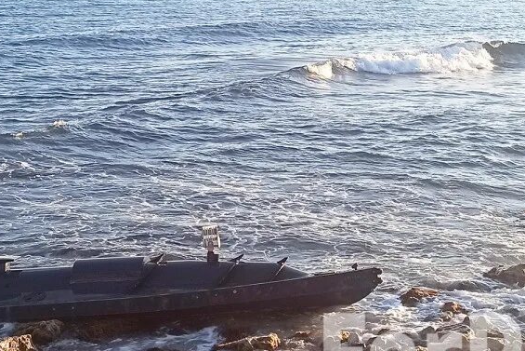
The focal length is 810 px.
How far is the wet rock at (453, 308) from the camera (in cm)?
1182.8
